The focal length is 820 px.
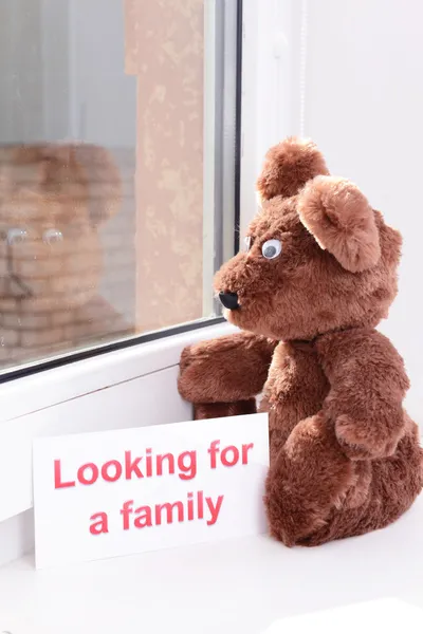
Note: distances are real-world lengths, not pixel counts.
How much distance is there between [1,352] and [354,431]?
0.39 metres

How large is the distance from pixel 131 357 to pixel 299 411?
212 mm

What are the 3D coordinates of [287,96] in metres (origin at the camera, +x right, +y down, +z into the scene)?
(0.11, -0.33, 1.23)

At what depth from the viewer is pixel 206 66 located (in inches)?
46.4

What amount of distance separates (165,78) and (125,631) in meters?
0.73

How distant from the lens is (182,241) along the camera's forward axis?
1.19 metres

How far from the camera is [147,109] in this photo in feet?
3.61

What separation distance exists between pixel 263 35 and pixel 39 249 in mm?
472

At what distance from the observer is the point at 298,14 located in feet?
4.00

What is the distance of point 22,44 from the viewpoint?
2.93 ft

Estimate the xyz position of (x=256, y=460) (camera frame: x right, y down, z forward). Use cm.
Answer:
(5, 16, 93)

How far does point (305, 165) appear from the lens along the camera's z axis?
96cm

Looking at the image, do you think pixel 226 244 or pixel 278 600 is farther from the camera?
pixel 226 244

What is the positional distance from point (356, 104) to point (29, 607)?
847mm

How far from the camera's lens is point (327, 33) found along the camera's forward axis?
123 cm

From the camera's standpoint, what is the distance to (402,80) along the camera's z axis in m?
1.21

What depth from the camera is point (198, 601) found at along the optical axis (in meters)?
0.78

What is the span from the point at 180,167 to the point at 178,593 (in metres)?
0.61

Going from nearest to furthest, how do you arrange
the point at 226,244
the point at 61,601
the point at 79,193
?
the point at 61,601 → the point at 79,193 → the point at 226,244

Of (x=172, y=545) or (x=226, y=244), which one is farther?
(x=226, y=244)

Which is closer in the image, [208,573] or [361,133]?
[208,573]

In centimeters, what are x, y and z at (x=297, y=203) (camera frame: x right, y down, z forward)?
(9, -12, 90)

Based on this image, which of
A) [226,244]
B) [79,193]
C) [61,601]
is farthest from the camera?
[226,244]
